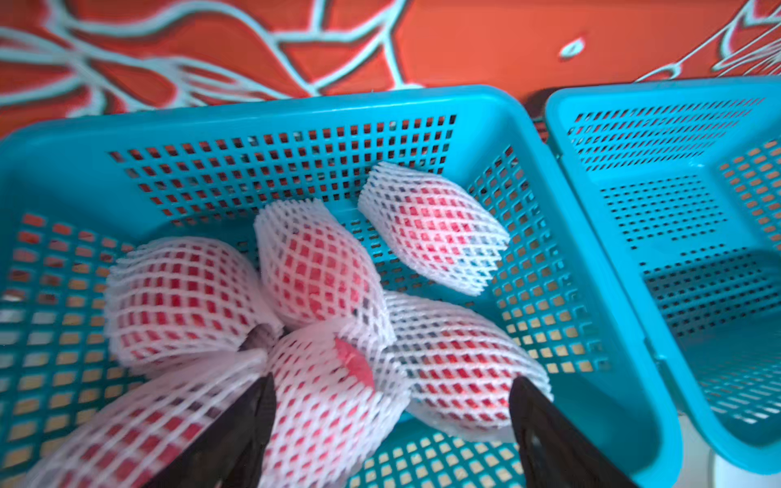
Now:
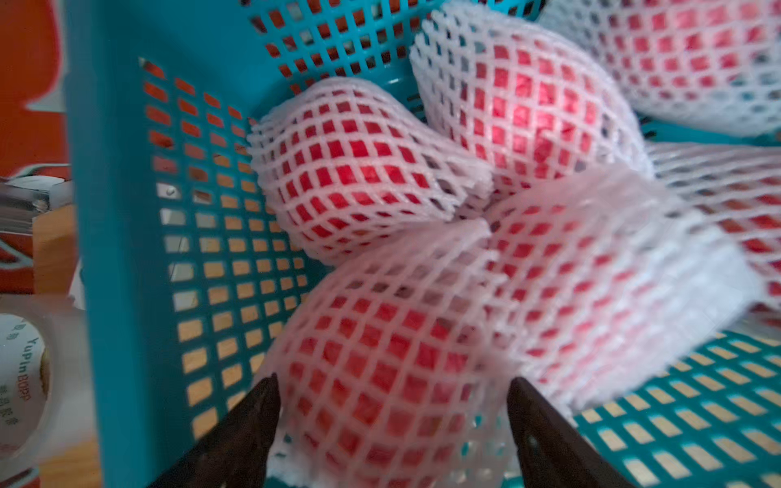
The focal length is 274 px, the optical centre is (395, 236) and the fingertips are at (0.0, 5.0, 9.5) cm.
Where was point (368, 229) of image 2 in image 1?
[176, 355]
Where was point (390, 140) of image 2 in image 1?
[201, 295]
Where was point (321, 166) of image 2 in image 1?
[144, 310]
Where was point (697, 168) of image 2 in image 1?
[420, 318]
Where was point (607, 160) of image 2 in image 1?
[358, 312]
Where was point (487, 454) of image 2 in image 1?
out of view
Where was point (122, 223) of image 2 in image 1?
out of view
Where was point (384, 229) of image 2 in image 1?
[189, 355]
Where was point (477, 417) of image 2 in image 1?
out of view
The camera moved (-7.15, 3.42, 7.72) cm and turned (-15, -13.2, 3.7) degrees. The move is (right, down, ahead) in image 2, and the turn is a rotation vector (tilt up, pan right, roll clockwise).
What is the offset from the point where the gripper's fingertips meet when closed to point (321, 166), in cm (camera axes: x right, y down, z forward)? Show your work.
Match in image 1: (144, 310)
Lens distortion: small, but non-square pixels can throw off triangulation
Depth ~ 13.4 cm
Right of the camera ~ -3.6 cm
Down from the camera ~ -3.2 cm
Offset = (right, down, depth) - fingertips = (-3.6, -3.2, 13.4) - (0.0, 5.0, 9.5) = (-3.6, -8.2, 3.9) cm
Would the fingertips close on that exact spot? no
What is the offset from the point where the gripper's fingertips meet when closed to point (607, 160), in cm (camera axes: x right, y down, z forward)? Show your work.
Match in image 1: (358, 312)
Lens distortion: small
With the camera's turn undone = (358, 312) rotated by (15, 13.2, -3.7) degrees = (424, 238)
Parallax in x = 424 - 607 = -183 px
Pixels from centre = 424 - 395 = 29 px
Depth = (focal length * move right - pixels from centre * move ahead) / parallax = (274 * (-7.15) - 29 * 7.72) / (-183) = (-1959.1 - 223.88) / (-183) = -2182.98 / (-183) = 11.9 cm
Right of the camera ~ 9.3 cm
Down from the camera ~ -3.1 cm
Offset = (right, down, depth) - fingertips = (9.3, -3.1, 11.9) - (0.0, 5.0, 9.5) = (9.3, -8.1, 2.4) cm
Would the fingertips close on that exact spot? no
